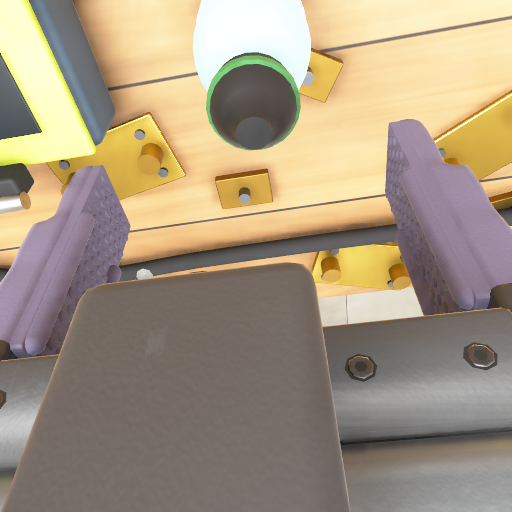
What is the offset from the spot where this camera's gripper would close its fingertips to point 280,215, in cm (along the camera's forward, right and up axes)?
(24.7, 2.5, 1.0)

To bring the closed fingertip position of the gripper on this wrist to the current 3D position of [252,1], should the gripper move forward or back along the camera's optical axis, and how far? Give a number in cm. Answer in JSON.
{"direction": "forward", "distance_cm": 2.7}

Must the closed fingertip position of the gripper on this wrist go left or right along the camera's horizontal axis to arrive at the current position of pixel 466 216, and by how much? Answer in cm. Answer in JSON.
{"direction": "right", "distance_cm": 5.2}

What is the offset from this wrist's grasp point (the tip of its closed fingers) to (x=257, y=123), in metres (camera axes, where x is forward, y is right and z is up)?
(-0.009, 0.003, 0.017)

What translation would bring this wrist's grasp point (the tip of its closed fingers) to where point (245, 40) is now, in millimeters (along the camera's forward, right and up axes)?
(22, -2, 59)

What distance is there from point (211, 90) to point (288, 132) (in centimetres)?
3.2

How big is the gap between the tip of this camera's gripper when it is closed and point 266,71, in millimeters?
37

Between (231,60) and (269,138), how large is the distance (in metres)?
0.03

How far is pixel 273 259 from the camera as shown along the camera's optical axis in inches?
17.29

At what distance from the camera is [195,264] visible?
1.368ft

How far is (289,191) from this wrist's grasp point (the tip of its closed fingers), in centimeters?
23.3

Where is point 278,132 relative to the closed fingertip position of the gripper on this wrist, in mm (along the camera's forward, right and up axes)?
(6, 11, 18)

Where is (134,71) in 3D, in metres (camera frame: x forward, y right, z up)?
(0.314, -0.086, 0.131)

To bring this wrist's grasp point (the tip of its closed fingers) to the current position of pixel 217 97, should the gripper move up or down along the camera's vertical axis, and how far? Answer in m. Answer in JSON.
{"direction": "up", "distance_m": 0.029}

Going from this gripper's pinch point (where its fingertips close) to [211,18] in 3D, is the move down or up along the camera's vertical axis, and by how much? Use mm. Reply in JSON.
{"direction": "up", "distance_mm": 73}

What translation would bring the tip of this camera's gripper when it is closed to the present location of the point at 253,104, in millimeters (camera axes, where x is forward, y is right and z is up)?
(-6, 2, 24)

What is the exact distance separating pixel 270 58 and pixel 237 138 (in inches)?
1.39

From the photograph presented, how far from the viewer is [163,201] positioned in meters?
0.39

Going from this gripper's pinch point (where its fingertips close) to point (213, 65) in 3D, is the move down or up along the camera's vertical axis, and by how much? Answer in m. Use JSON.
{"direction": "up", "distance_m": 0.053}

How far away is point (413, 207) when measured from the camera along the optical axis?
11.4 cm
